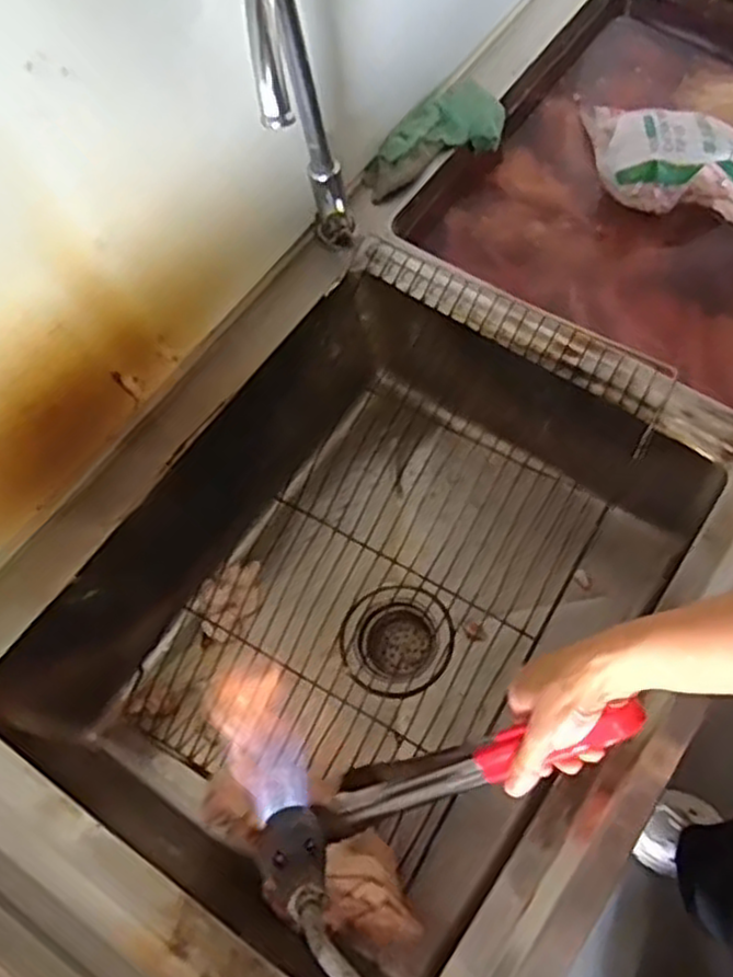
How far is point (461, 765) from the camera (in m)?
0.558
